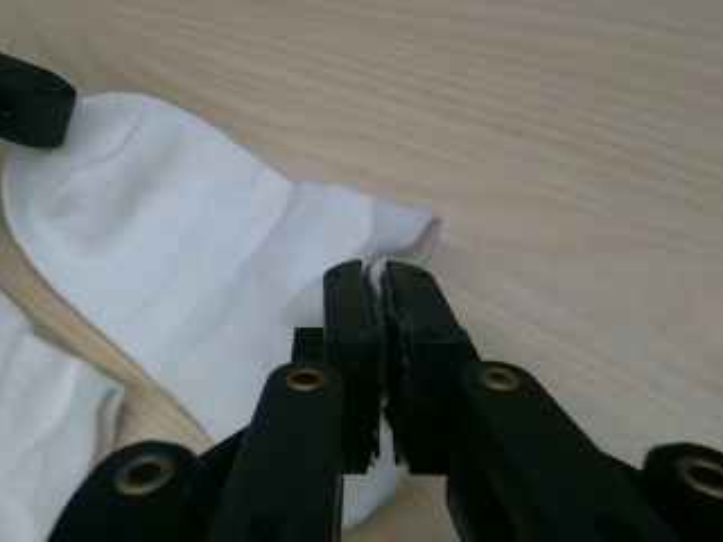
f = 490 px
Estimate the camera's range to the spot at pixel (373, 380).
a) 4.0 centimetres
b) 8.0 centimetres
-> b)
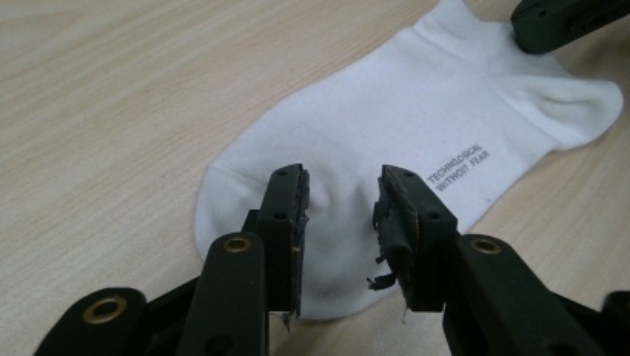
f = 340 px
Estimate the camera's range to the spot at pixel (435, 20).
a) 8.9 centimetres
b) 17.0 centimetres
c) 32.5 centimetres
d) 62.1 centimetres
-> b)
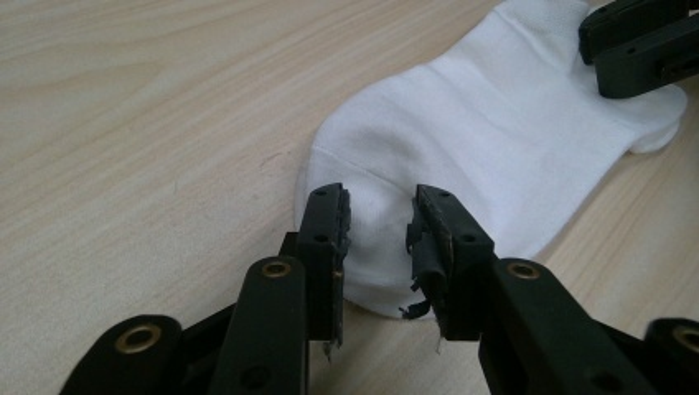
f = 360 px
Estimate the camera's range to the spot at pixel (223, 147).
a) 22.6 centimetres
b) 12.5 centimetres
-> b)
